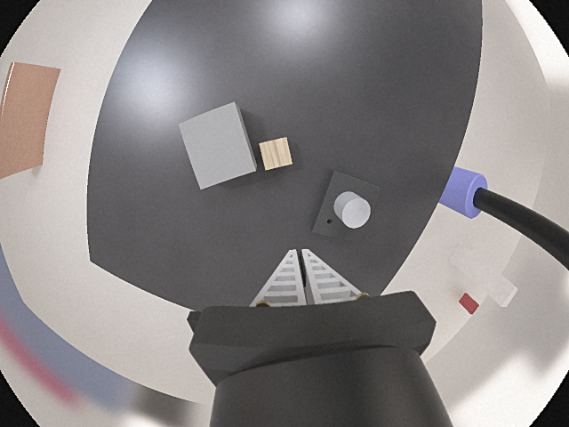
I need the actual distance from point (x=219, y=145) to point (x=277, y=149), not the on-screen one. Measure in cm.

5.8

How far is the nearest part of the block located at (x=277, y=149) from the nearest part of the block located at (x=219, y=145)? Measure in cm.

0.9

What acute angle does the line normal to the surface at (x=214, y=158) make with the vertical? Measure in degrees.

0

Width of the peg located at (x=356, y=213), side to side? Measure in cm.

3.5

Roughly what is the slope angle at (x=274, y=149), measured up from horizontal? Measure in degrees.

0

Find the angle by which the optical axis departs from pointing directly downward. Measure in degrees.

22

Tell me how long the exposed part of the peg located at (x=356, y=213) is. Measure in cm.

2.8

